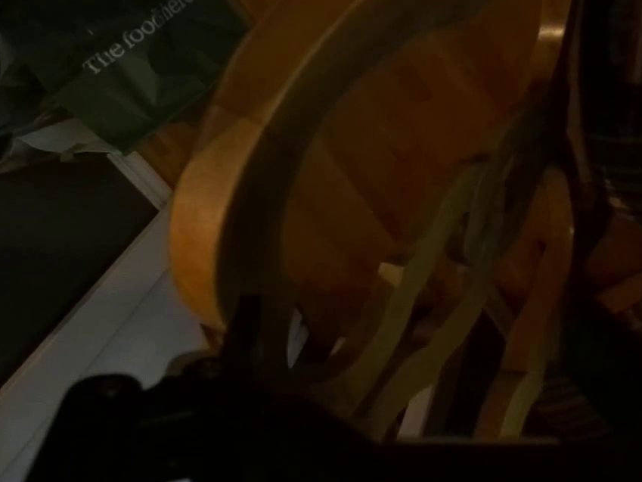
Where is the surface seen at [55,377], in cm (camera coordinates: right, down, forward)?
(-56.2, 28.9, 115.3)

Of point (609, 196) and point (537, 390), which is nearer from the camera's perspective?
point (537, 390)

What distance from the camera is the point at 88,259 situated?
1.314 metres

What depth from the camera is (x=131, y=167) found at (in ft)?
4.797

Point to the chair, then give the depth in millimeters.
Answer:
(195,222), 168 millimeters

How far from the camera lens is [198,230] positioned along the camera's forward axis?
16.8 centimetres

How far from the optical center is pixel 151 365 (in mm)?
1308

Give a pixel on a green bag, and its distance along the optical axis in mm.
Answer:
(141, 65), 966 mm

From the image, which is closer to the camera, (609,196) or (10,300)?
(609,196)

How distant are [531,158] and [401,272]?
235 mm

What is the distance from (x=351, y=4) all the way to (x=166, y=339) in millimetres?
1290

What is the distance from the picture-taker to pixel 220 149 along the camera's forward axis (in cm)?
16.3

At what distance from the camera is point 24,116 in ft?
3.468

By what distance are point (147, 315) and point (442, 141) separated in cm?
78.9

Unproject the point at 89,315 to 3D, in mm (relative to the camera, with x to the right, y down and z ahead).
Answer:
(-518, 166, 1225)

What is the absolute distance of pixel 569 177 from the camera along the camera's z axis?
0.574m

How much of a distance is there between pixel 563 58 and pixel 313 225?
99.1cm

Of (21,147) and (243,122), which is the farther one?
(21,147)

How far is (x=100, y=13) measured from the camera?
0.932m
